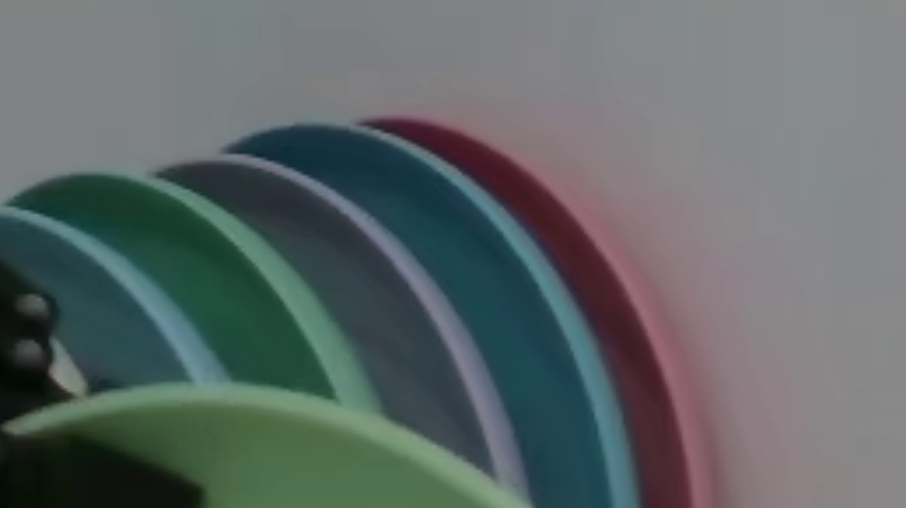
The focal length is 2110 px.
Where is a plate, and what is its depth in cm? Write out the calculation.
Location: (536, 341)
Opposite edges: (322, 126), (638, 492)
Span in pixels = sqrt((638 - 322)^2 + (492 - 126)^2) = 484 px
True span: about 12.5 cm
Distance from the camera = focal length * true span / span in pixels = 2110 * 12.5 / 484 = 54.5 cm
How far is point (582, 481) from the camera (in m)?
0.518
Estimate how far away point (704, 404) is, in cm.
56.0
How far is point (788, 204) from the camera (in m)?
0.534
